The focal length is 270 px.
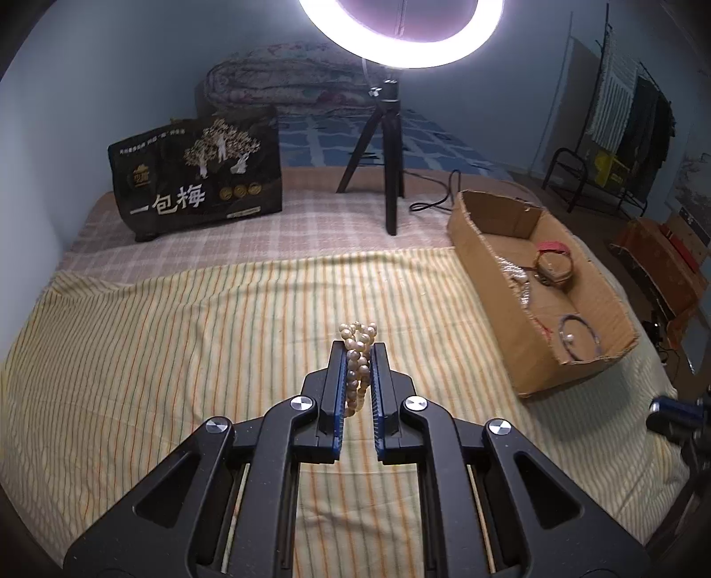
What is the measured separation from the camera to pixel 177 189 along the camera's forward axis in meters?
0.282

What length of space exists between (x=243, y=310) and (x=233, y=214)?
16.1cm

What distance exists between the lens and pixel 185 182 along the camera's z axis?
0.284 metres

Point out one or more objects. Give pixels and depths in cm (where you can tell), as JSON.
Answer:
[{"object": "cardboard box", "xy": [540, 296], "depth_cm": 28.7}, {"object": "striped cloth", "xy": [200, 338], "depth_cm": 21.1}, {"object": "pearl bracelet", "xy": [358, 363]}]

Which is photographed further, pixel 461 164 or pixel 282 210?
pixel 461 164

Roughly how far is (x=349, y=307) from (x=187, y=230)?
25.2 cm

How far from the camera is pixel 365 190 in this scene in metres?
0.435

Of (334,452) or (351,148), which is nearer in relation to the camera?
(334,452)

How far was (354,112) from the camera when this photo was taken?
0.941m

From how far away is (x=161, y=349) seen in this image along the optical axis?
7.72 inches

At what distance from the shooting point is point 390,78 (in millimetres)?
272

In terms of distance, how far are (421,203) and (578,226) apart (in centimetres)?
155.7

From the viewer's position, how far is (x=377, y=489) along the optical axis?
14.6cm

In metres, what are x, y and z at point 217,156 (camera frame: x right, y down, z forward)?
(-0.172, -0.155, 0.283)

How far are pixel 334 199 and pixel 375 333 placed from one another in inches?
12.36

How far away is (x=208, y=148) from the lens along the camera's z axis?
0.272 metres

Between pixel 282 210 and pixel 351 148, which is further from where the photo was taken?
pixel 351 148

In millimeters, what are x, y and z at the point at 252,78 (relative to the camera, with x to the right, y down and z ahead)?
(-377, -732, 741)
